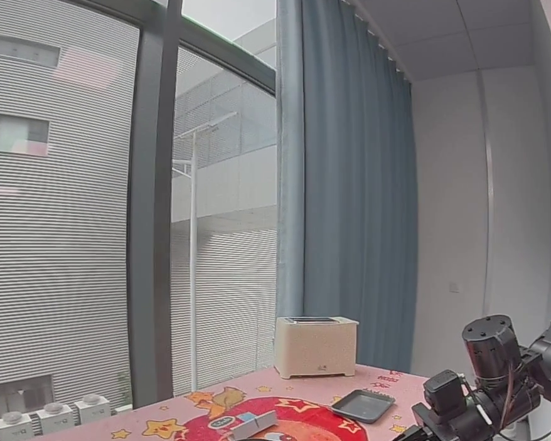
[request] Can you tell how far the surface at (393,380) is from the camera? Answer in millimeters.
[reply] The camera is 834 millimeters from the surface at (393,380).
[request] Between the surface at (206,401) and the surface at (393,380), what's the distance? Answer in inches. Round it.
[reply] Best guess: 21 inches.
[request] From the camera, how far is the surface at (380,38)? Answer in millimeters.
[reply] Around 2584 millimeters.
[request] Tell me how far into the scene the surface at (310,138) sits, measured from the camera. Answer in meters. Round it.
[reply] Somewhere near 1.48 meters.
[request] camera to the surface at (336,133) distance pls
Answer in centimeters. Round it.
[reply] Depth: 153 centimeters.
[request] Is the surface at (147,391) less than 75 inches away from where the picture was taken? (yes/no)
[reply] yes
